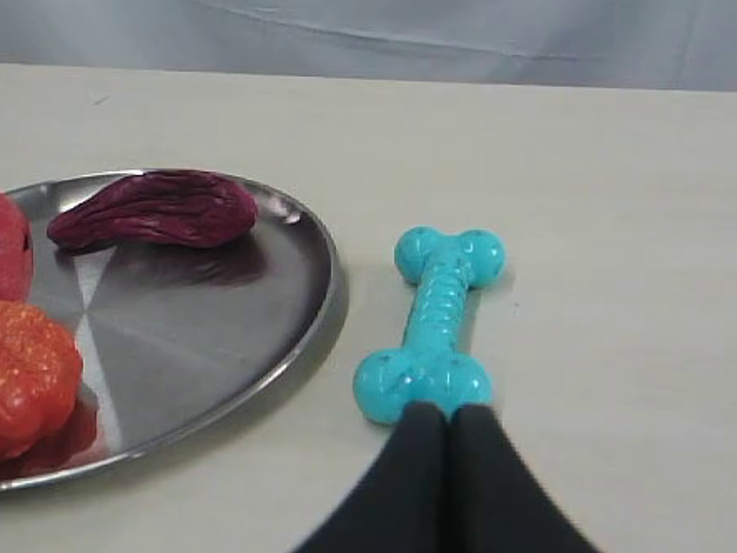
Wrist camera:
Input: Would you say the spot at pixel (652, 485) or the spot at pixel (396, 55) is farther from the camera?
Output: spot at pixel (396, 55)
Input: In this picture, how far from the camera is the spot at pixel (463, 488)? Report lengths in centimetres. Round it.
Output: 9
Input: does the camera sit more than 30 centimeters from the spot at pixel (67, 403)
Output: yep
